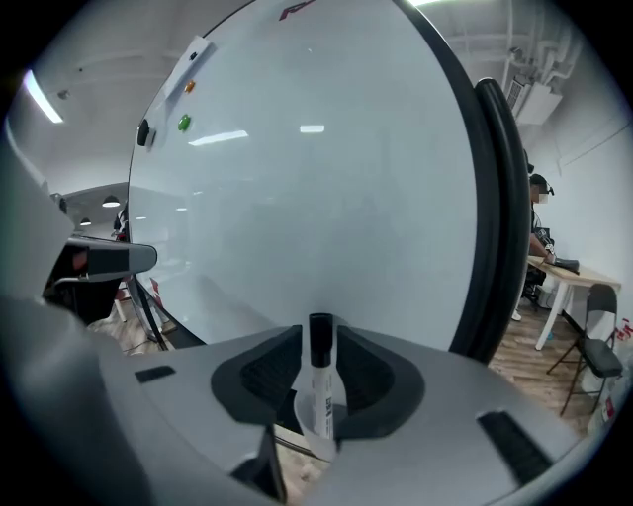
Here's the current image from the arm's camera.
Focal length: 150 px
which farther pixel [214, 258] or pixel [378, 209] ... pixel [214, 258]
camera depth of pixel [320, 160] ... 10 centimeters
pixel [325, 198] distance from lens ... 10 centimeters
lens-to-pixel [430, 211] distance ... 8 centimeters
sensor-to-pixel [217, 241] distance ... 15 centimeters
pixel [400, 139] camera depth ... 8 centimeters
